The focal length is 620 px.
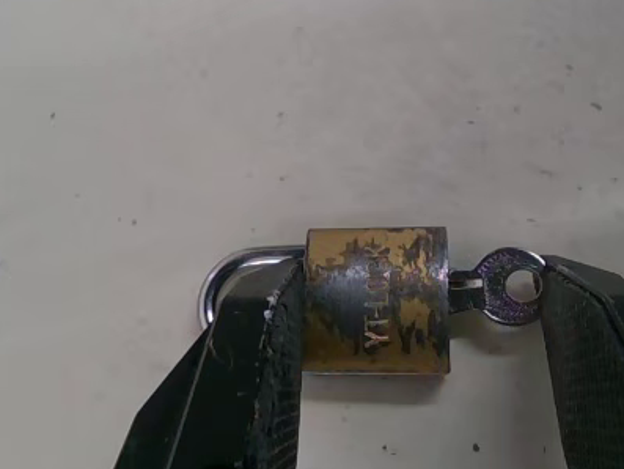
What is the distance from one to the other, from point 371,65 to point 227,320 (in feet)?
0.23

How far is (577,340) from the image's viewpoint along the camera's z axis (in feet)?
0.27

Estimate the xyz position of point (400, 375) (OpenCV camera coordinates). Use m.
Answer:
(0.014, 0.023, 0.101)

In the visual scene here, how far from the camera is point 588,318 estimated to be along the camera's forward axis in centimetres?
7.8

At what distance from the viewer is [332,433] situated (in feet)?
0.33

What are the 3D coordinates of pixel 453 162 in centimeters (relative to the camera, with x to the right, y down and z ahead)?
(2.6, -1.3, 11.4)

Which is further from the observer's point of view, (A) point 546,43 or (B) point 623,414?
(A) point 546,43

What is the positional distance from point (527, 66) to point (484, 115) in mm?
14

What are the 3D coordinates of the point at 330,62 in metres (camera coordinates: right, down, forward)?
(0.004, -0.035, 0.127)

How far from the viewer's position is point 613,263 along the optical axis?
0.338 ft

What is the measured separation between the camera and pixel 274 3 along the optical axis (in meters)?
0.14

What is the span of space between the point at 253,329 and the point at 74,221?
6.7 centimetres

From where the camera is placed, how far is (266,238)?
116mm

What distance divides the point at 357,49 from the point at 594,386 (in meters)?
0.08

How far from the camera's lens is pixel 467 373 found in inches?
3.93

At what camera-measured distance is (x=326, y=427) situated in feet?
0.33

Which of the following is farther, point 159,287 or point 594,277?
point 159,287

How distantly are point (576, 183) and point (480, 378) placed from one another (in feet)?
0.13

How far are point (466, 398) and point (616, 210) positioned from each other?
0.142 feet

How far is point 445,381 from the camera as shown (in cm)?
10.0

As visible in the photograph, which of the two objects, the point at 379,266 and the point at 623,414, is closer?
the point at 623,414
